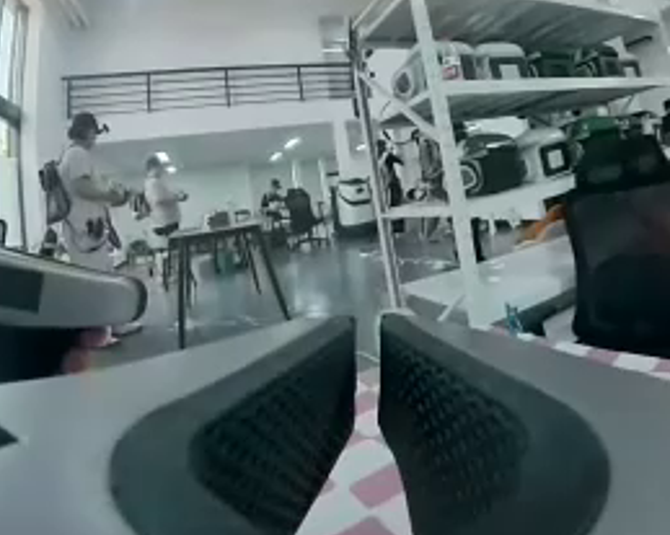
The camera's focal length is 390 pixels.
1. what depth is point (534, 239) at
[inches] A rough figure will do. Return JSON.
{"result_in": 103}
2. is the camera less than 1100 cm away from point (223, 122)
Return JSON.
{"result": true}
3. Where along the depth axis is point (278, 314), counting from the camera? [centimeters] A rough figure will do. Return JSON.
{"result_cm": 335}
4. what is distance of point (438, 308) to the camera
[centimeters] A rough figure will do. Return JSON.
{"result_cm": 160}
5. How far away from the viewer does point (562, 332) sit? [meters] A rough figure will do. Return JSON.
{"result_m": 1.44}
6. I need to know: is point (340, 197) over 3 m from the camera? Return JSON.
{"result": true}
